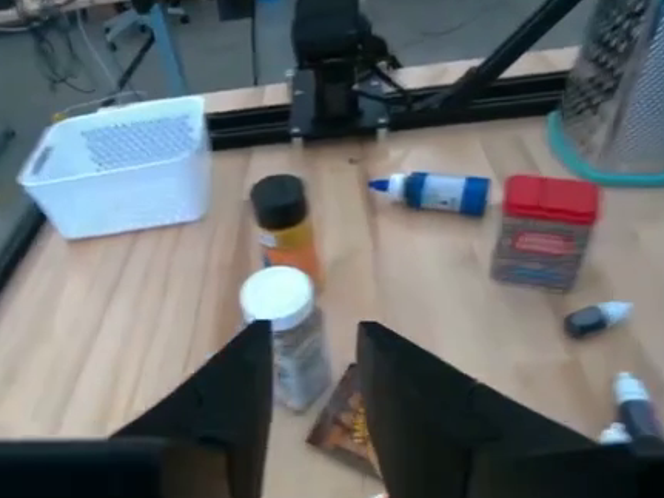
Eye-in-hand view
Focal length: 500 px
(1) Which has the lower depth value, the spot at pixel column 470, row 491 or the white-lidded jar at pixel column 284, row 333?
Solution: spot at pixel column 470, row 491
(2) Which has the lower depth value, the spot at pixel column 490, row 241 or the spot at pixel column 652, row 375?
Solution: spot at pixel column 652, row 375
(3) Which has the lower depth value, the spot at pixel column 270, row 452 or the spot at pixel column 481, row 88?
Solution: spot at pixel column 270, row 452
(4) Which has the lower depth value, the spot at pixel column 73, row 318 or the spot at pixel column 190, row 25?
Solution: spot at pixel column 73, row 318
(5) In the actual world, the spot at pixel column 270, row 452 is how far from the white-lidded jar at pixel column 284, row 333 (millimeters)?
Solution: 100
(6) Say how far the spot at pixel column 190, row 25 is from the spot at pixel column 470, row 491. Answer in millimeters.
Solution: 4049
(7) How far is the spot at pixel column 490, row 241 to the spot at pixel column 73, row 318 (millimeters)?
Solution: 402
